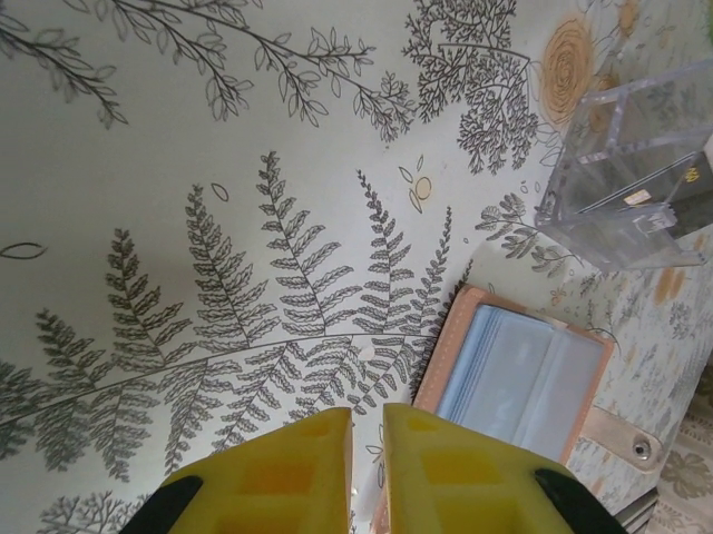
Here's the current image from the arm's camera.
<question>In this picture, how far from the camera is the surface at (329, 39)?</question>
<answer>10.6 centimetres</answer>
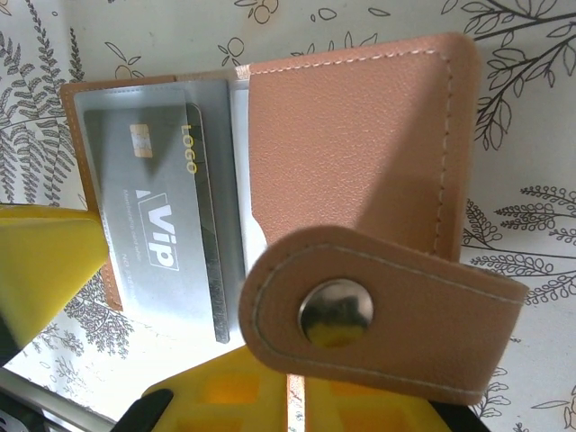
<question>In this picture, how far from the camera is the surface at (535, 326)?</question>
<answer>9.7 centimetres</answer>
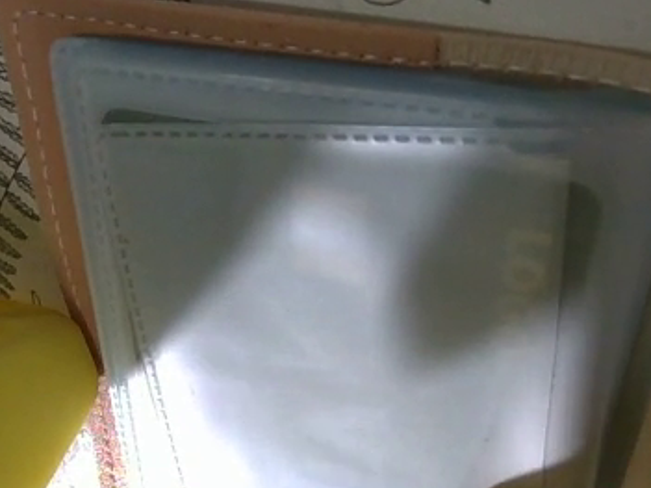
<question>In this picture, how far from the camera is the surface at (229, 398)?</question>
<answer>9.9 centimetres</answer>
